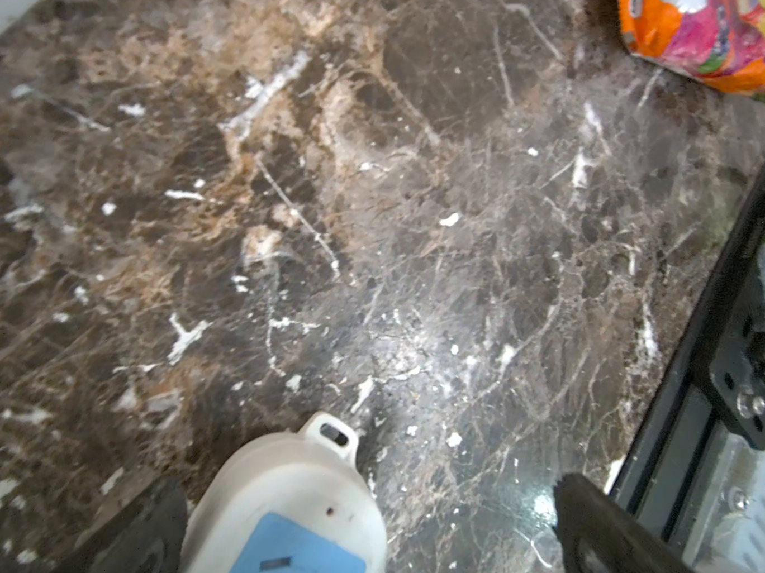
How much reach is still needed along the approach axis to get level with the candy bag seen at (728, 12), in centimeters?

17.5

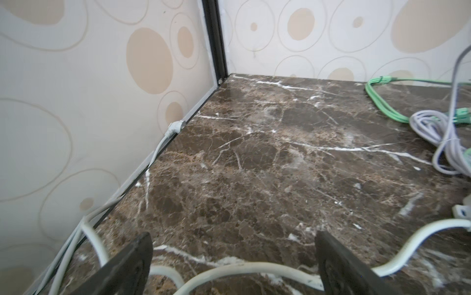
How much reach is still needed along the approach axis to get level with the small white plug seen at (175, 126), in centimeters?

29.7

